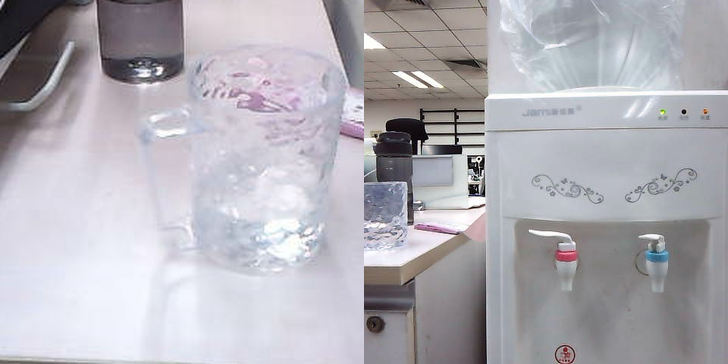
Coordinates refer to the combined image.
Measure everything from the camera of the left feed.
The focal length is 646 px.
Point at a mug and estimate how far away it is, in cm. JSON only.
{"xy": [266, 156], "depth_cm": 29.8}
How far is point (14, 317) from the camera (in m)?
0.315
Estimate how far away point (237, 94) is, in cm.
34.1
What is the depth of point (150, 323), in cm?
31.2
